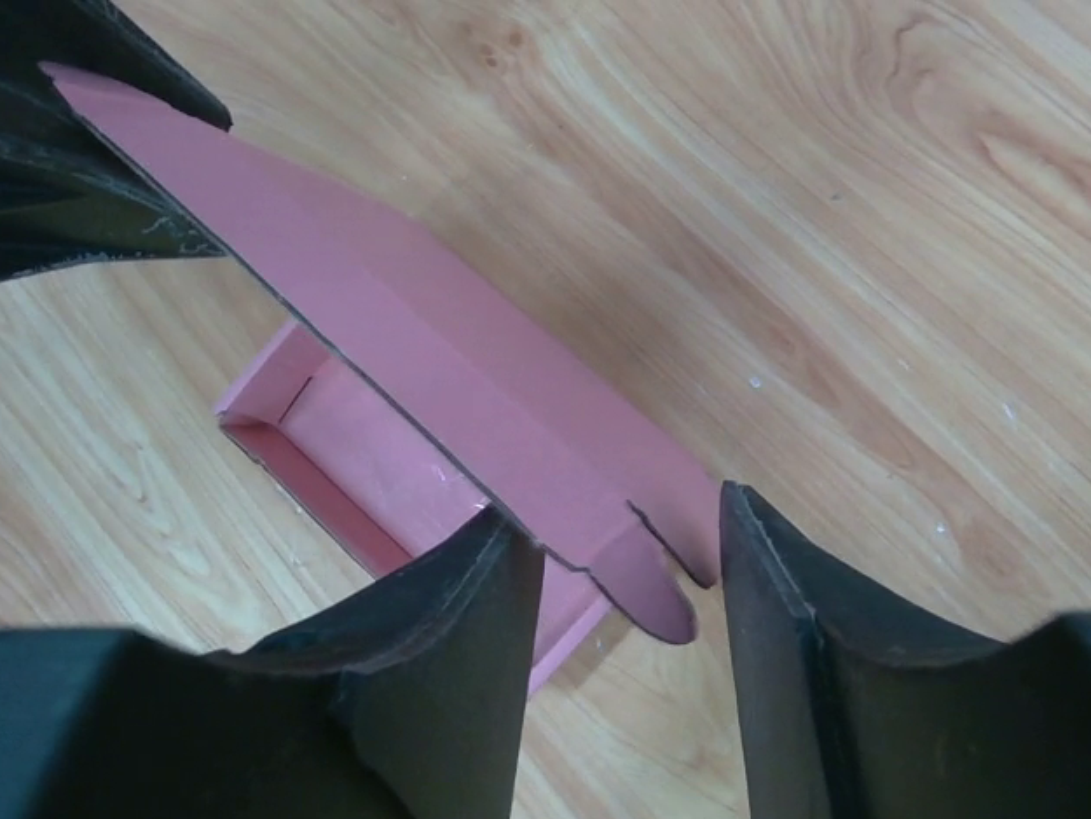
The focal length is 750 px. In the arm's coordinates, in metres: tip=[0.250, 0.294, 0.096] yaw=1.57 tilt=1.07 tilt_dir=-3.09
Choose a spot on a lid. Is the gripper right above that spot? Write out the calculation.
Lid: at (425, 341)
Spot straight below the gripper: (603, 505)
Error right in the picture ~ -0.030 m
Error up in the picture ~ 0.029 m
Picture right, in the arm's axes = (cos(yaw), sin(yaw)) = (cos(1.57), sin(1.57)) = (0.001, 1.000)
Picture up, in the arm's axes = (-sin(yaw), cos(yaw)) = (-1.000, 0.001)
Move = error right * picture right + error up * picture up = -0.030 * (0.001, 1.000) + 0.029 * (-1.000, 0.001) = (-0.029, -0.030) m
Goal = tip + move = (0.250, 0.294) + (-0.029, -0.030) = (0.221, 0.264) m
Distance to move = sqrt((-0.029)**2 + (-0.030)**2) = 0.042 m
Lined up (within 0.02 m)? 0.042 >= 0.02, so no
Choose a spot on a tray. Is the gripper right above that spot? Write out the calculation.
Tray: at (346, 439)
Spot straight below the gripper: (603, 505)
Error right in the picture ~ -0.096 m
Error up in the picture ~ 0.028 m
Picture right, in the arm's axes = (cos(yaw), sin(yaw)) = (cos(1.57), sin(1.57)) = (0.001, 1.000)
Picture up, in the arm's axes = (-sin(yaw), cos(yaw)) = (-1.000, 0.001)
Move = error right * picture right + error up * picture up = -0.096 * (0.001, 1.000) + 0.028 * (-1.000, 0.001) = (-0.028, -0.096) m
Goal = tip + move = (0.250, 0.294) + (-0.028, -0.096) = (0.222, 0.198) m
Distance to move = sqrt((-0.028)**2 + (-0.096)**2) = 0.100 m
Lined up (within 0.02 m)? 0.100 >= 0.02, so no
